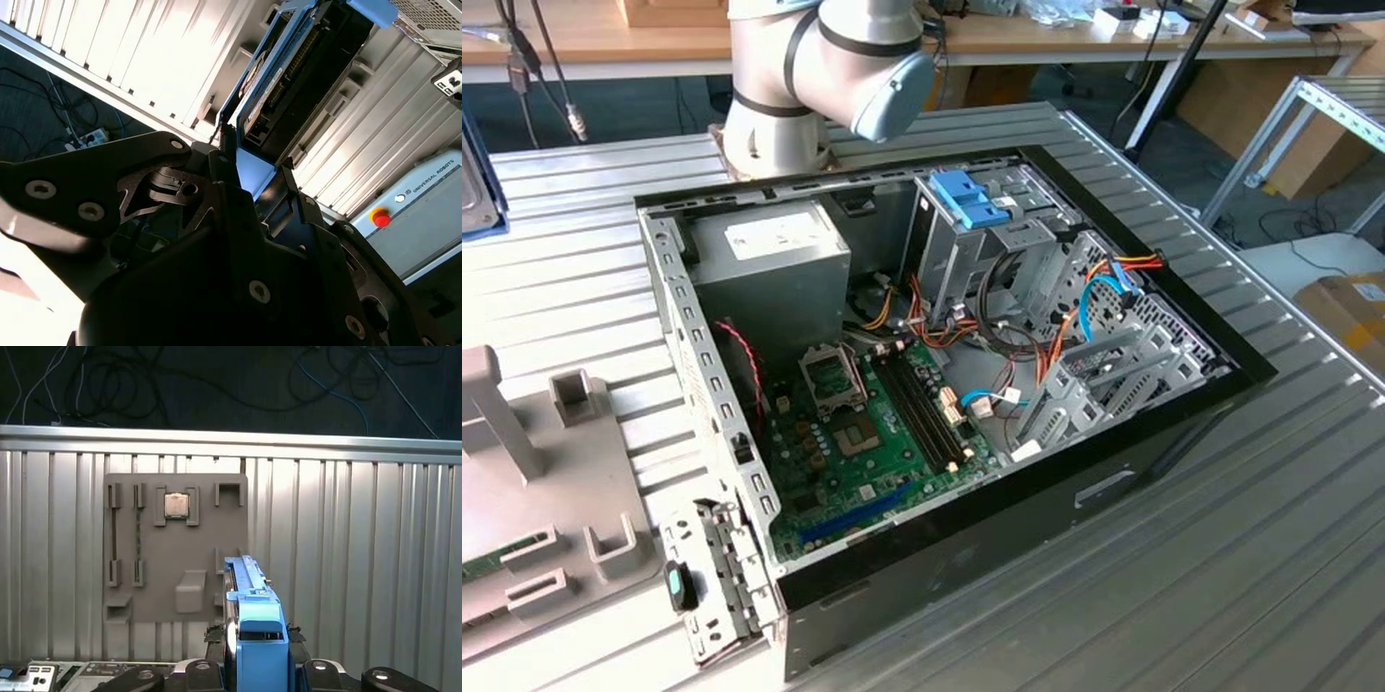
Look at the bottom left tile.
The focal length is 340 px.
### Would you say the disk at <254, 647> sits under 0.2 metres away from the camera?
yep

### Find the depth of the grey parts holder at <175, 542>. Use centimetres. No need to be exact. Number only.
48

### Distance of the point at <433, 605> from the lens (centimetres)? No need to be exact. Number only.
51

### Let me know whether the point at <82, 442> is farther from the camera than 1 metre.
nope

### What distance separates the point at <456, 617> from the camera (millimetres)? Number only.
509

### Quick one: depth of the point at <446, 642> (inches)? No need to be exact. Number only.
20

